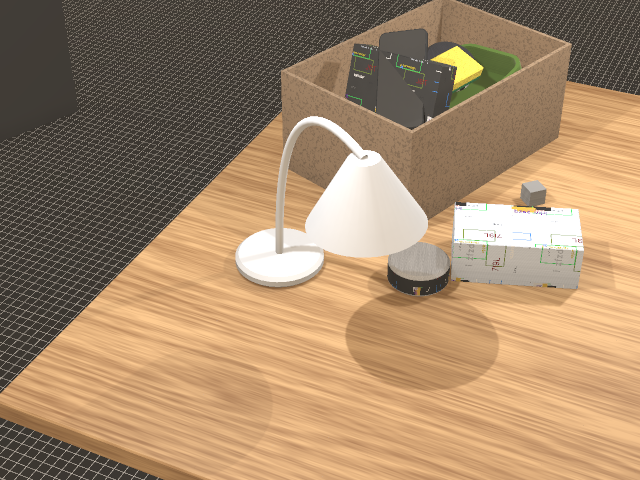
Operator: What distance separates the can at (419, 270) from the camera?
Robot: Depth: 1.49 m.
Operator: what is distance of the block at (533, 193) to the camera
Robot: Depth: 1.66 m.
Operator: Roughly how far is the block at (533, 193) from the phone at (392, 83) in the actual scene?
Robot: roughly 0.27 m
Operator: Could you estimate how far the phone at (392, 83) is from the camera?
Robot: 1.64 m from the camera.
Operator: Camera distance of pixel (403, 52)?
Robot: Its depth is about 1.65 m.
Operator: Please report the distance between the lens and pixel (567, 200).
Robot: Maybe 1.69 m.
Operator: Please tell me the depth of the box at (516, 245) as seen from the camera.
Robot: The depth is 1.48 m.
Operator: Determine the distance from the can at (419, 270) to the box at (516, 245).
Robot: It's about 0.13 m.
